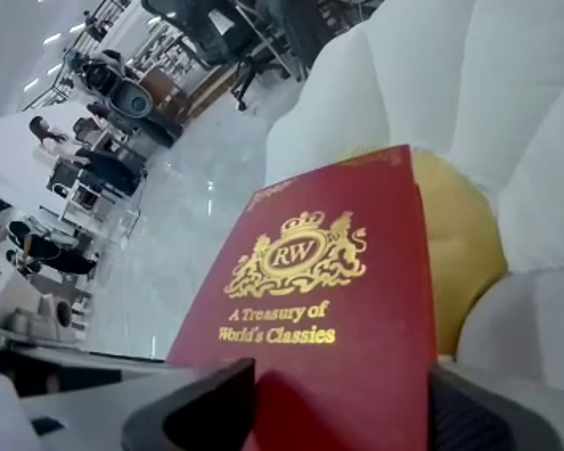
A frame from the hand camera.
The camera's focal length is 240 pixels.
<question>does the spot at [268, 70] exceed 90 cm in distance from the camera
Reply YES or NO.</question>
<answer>YES</answer>
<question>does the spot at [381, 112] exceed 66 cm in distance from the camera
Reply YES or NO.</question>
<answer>NO</answer>
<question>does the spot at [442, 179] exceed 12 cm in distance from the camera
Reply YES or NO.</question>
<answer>YES</answer>
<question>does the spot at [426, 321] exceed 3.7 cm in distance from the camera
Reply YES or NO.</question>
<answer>YES</answer>
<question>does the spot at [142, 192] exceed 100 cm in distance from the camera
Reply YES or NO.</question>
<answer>YES</answer>
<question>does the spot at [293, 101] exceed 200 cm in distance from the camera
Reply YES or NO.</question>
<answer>NO</answer>
